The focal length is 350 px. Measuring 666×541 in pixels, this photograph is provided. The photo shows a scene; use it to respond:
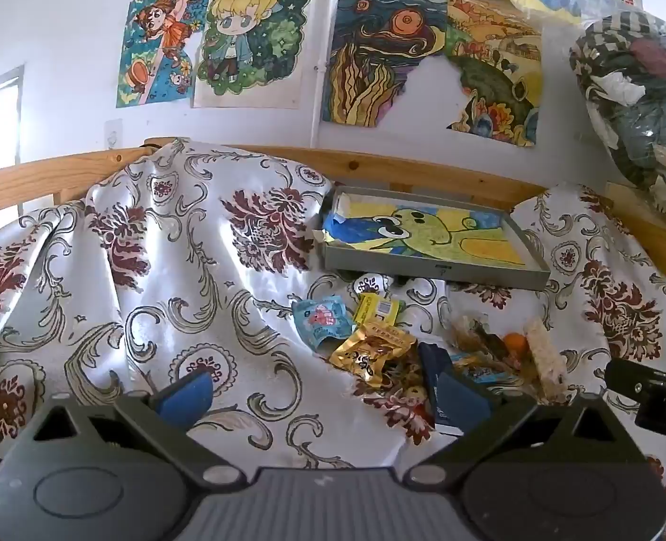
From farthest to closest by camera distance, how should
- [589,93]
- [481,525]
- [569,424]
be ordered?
[589,93]
[569,424]
[481,525]

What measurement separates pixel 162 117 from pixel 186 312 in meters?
0.642

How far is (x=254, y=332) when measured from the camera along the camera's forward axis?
333mm

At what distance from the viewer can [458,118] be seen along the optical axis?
2.407 feet

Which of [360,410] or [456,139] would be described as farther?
[456,139]

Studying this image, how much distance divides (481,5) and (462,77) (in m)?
0.222

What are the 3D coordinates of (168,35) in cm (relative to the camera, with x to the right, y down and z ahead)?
(-41.5, -61.1, 68.0)

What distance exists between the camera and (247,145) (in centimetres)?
72.5

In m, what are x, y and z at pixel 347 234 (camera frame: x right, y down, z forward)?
(0.024, -0.059, 0.585)

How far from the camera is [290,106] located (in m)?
0.742

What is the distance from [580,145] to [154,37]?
1.148 metres

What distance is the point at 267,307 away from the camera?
1.335 ft

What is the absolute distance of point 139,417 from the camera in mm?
73

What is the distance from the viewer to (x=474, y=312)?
44.0 centimetres

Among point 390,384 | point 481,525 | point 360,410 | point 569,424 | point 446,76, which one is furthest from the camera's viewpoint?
point 446,76

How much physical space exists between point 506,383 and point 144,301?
1.303ft

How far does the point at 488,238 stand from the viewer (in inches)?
24.43

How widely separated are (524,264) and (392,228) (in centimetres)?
24.5

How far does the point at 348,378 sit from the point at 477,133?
27.44 inches

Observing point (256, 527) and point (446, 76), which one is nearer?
point (256, 527)

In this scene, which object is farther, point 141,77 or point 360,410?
point 141,77

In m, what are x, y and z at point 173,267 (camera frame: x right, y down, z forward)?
(-0.200, -0.006, 0.410)

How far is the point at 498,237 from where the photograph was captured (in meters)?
0.628
